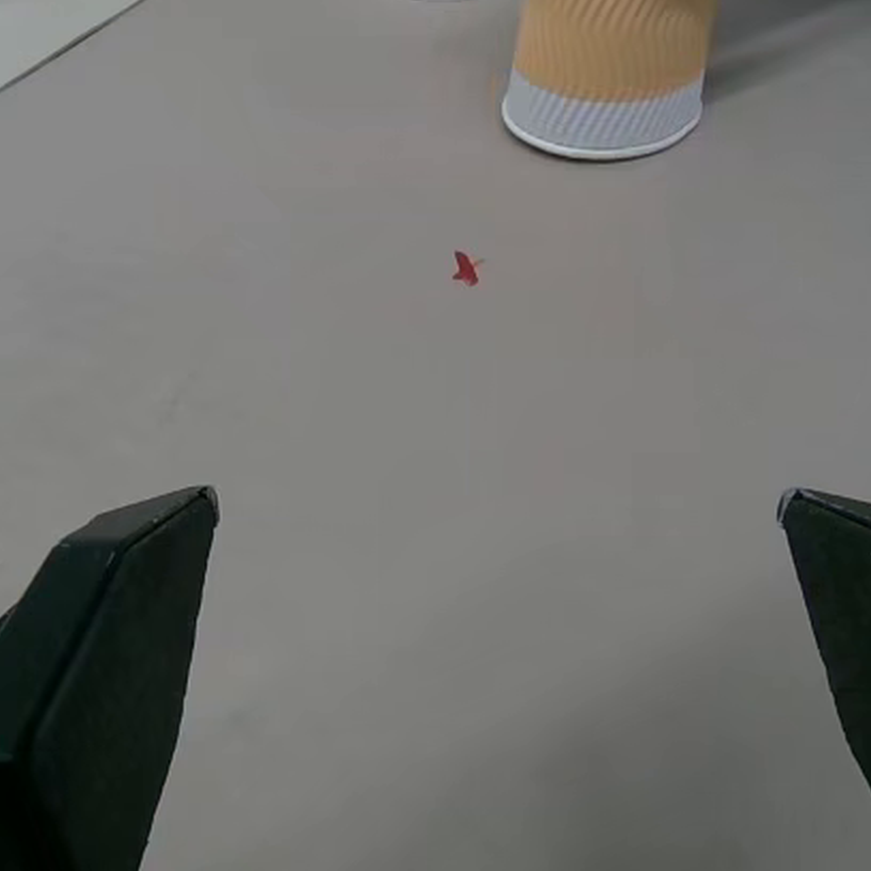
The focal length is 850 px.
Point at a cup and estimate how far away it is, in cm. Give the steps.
Pixel: (613, 35)
Endpoints: (518, 37), (705, 63)
Apparent span = √((705 - 518)² + (63 - 37)²) = 189 px
True span ≈ 6.4 cm
Depth = focal length · true span / apparent span = 850 · 6.4 / 189 = 28.8 cm
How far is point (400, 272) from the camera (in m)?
0.266
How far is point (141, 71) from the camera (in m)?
0.348
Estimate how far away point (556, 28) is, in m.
0.279
